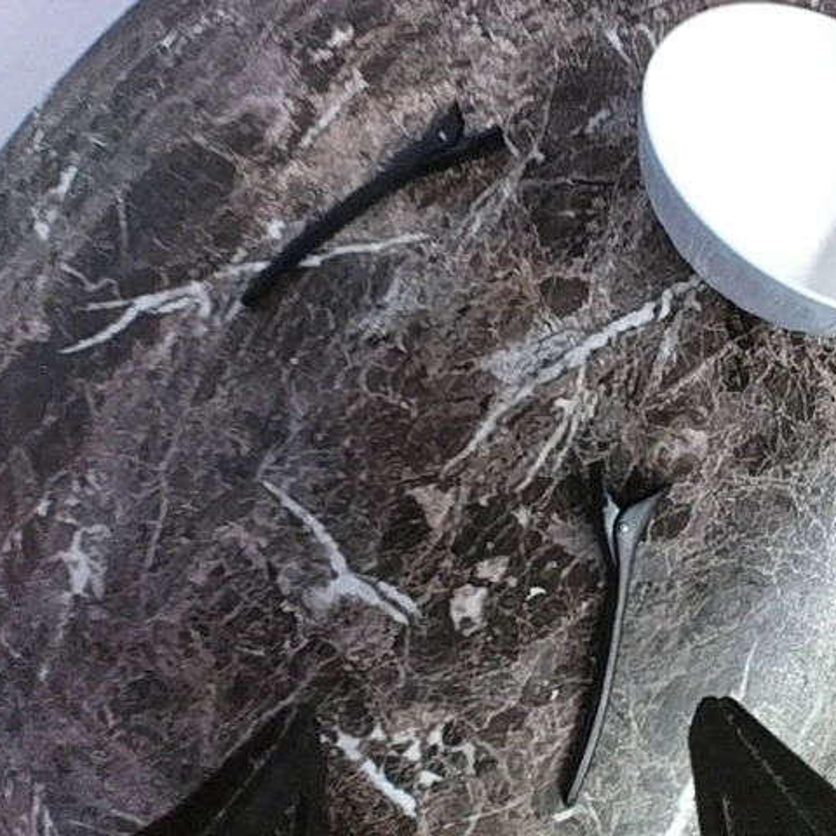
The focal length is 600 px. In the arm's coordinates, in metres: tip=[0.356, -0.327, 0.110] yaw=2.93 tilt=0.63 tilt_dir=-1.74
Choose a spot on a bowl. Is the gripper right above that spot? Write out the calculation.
Bowl: at (814, 178)
Where the gripper would land: (517, 646)
Error right in the image: about 0.116 m
Error up in the image: about 0.160 m
Image right, in the arm's axes = (cos(yaw), sin(yaw)) = (cos(2.93), sin(2.93)) = (-0.978, 0.210)
Image up, in the arm's axes = (-sin(yaw), cos(yaw)) = (-0.210, -0.978)
Move = error right * image right + error up * image up = 0.116 * (-0.978, 0.210) + 0.160 * (-0.210, -0.978) = (-0.147, -0.132) m
New position = tip + move = (0.356, -0.327) + (-0.147, -0.132) = (0.209, -0.459) m
Length of the move = sqrt((-0.147)^2 + (-0.132)^2) = 0.198 m
Lined up (within 0.02 m)? 0.198 >= 0.02, so no
